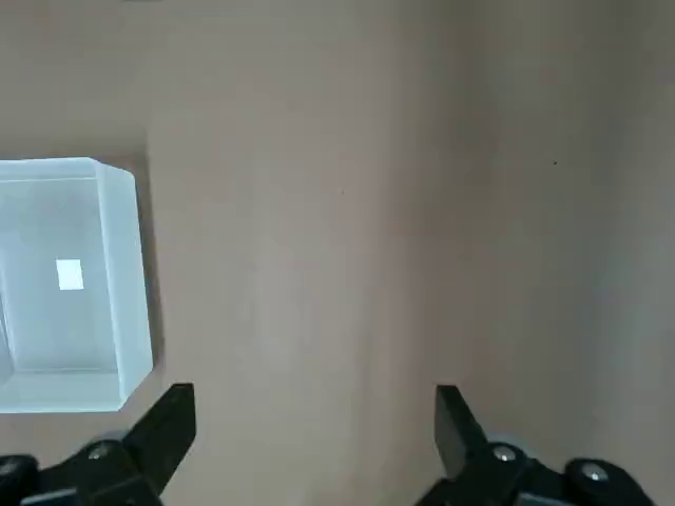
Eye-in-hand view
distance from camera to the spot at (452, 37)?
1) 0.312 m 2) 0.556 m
2
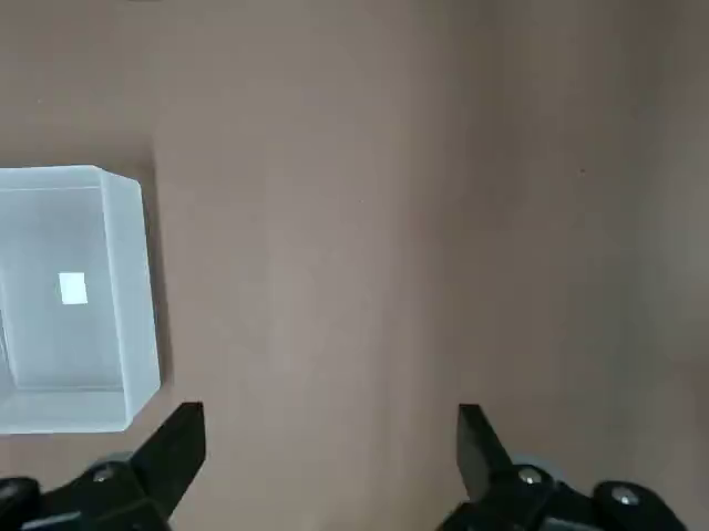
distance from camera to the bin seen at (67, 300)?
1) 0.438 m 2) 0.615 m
2
